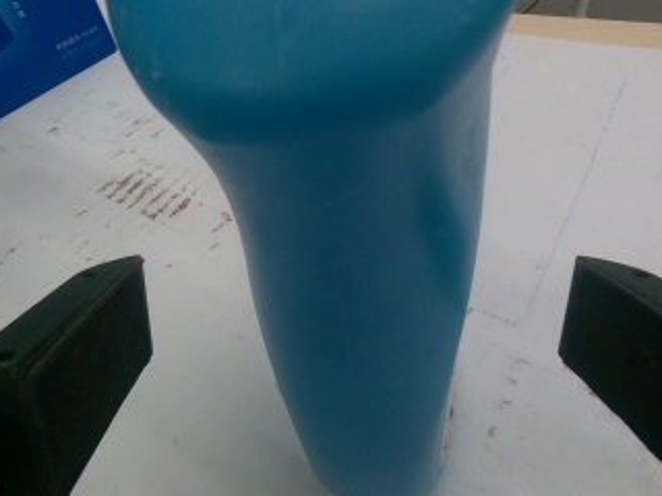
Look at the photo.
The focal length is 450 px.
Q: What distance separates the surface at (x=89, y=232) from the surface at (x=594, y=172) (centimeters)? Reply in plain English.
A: The estimated distance from the surface at (x=594, y=172) to the surface at (x=89, y=232) is 36.9 centimeters.
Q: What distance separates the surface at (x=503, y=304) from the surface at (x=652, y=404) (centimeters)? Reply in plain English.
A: The estimated distance from the surface at (x=652, y=404) to the surface at (x=503, y=304) is 18.8 centimeters.
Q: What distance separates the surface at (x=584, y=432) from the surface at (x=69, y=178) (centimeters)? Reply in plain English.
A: The estimated distance from the surface at (x=69, y=178) to the surface at (x=584, y=432) is 41.4 centimeters.
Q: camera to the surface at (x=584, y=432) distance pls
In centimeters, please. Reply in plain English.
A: The surface at (x=584, y=432) appears at a camera distance of 21.1 centimeters.
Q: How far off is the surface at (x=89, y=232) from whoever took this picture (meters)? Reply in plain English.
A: The surface at (x=89, y=232) sits 0.334 meters from the camera.
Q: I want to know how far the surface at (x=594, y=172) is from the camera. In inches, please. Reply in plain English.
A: The surface at (x=594, y=172) appears at a camera distance of 12.5 inches.
